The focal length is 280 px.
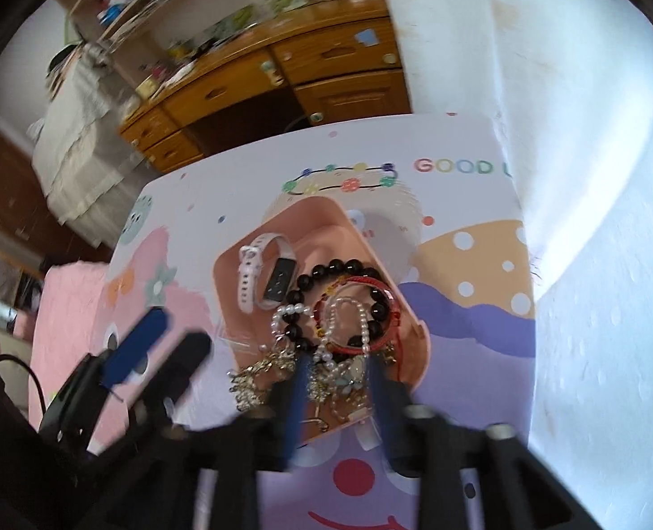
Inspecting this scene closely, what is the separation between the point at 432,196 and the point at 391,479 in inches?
9.77

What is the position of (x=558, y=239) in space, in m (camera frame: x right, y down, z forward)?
(0.193, -0.027, 0.168)

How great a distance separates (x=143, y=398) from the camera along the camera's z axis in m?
0.085

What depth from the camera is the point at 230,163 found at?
0.390 m

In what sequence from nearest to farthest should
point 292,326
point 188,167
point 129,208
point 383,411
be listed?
point 383,411, point 292,326, point 188,167, point 129,208

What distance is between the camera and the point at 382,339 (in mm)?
183

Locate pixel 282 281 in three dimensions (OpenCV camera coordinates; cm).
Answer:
(-4.0, 1.5, 24.6)

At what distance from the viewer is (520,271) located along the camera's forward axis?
18.4cm

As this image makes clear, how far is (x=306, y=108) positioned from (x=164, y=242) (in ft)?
2.021

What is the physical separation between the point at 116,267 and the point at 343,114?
0.730 metres

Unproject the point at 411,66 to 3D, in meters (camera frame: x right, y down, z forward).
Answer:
(0.114, -0.282, 0.297)

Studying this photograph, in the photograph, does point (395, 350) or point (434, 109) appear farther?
point (434, 109)

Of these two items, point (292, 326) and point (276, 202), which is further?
point (276, 202)

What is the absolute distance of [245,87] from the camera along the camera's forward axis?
693 millimetres

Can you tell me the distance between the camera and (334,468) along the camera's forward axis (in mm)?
171

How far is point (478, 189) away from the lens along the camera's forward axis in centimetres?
22.8

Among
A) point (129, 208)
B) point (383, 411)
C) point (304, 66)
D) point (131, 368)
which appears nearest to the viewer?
point (383, 411)

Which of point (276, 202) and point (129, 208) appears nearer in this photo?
point (276, 202)

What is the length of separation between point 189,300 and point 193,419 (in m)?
0.138

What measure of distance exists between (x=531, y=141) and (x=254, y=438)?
0.237 meters

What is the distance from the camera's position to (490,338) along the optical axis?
0.569 feet

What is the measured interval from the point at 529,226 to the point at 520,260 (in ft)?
0.127

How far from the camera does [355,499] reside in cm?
15.3
